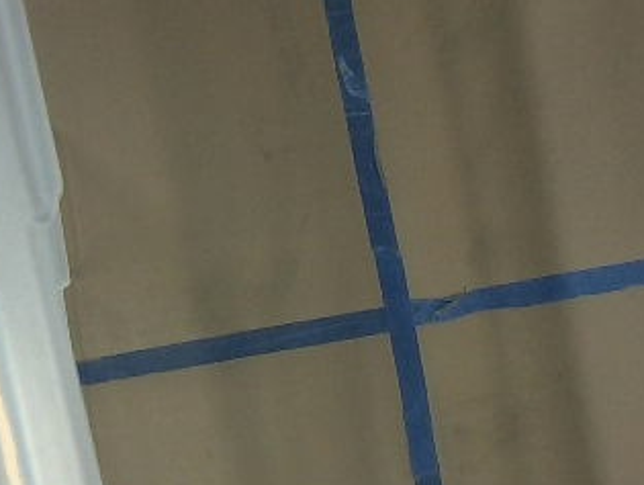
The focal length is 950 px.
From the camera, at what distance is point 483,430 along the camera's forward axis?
1.164 feet

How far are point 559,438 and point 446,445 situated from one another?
4.2 cm

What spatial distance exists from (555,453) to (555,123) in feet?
0.402

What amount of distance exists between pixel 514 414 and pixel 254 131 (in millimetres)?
143

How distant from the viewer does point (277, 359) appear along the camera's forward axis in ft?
1.179

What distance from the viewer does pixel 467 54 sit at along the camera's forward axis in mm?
341

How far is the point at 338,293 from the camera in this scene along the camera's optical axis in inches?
13.95

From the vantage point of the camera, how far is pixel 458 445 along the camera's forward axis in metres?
0.356

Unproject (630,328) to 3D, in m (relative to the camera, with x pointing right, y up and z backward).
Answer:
(0.114, -0.032, -0.346)

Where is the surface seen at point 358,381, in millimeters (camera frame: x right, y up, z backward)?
(14, -52, -357)

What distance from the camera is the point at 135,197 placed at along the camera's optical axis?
0.358 metres

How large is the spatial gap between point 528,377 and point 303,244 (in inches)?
3.83

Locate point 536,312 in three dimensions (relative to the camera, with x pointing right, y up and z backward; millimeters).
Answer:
(79, -26, -348)

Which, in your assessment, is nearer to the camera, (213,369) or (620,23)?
(620,23)

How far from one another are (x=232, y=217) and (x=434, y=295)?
8.0cm

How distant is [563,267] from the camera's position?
1.134 feet

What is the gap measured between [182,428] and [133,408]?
0.80 inches

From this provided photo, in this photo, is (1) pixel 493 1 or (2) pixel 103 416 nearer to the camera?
(1) pixel 493 1

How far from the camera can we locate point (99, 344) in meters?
0.365

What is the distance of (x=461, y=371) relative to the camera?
35.3cm

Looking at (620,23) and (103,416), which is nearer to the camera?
(620,23)
